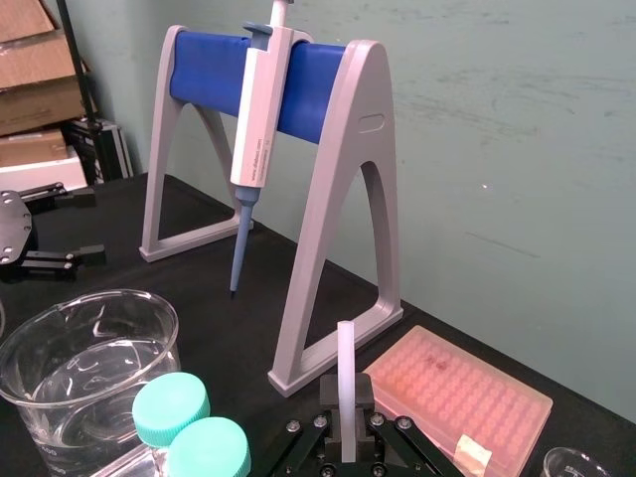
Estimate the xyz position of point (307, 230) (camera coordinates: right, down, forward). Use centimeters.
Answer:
(-1.1, -1.1, 29.2)

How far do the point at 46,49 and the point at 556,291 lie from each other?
175.6cm

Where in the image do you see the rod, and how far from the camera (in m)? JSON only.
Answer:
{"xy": [345, 364], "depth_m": 0.154}

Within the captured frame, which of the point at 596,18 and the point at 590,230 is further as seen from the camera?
the point at 590,230

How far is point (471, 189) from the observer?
2.103 feet

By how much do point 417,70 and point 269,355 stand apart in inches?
20.11

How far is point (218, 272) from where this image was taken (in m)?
0.49

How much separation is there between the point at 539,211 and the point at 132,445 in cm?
58.7

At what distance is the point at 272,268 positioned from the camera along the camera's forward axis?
50.5cm

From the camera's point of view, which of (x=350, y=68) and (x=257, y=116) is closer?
(x=350, y=68)

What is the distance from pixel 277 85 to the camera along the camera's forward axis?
0.29 meters

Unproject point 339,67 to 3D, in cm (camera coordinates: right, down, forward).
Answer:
(1.2, -11.9, 26.0)

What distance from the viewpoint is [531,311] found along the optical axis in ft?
2.12

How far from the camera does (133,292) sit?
26.4cm

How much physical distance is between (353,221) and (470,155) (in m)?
0.29

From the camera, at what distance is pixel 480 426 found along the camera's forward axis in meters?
0.26

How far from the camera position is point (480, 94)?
581 mm

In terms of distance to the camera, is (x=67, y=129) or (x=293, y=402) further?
(x=67, y=129)
